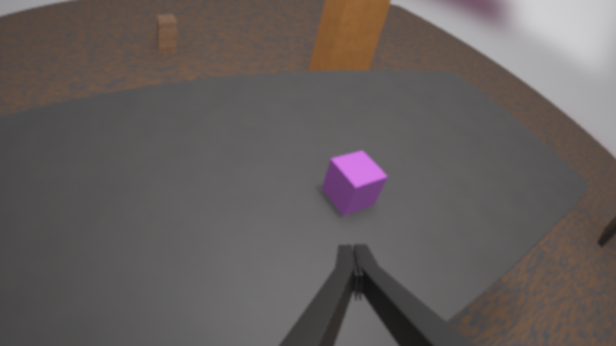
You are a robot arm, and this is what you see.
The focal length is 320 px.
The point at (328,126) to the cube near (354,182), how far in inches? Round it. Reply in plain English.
The distance separating the point at (328,126) and the cube near (354,182) is roughly 8 inches.
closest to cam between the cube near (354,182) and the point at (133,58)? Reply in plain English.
Weighing the cube near (354,182) against the point at (133,58) for camera distance, the nearer is the cube near (354,182).
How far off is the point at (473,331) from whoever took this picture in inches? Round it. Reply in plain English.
The estimated depth of the point at (473,331) from the camera is 39 inches.
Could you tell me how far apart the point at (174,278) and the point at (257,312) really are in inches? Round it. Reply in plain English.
The straight-line distance between the point at (174,278) and the point at (257,312) is 4 inches.
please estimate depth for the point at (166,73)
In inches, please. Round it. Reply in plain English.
The distance between the lens and the point at (166,73) is 75 inches.
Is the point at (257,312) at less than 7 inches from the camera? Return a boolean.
false
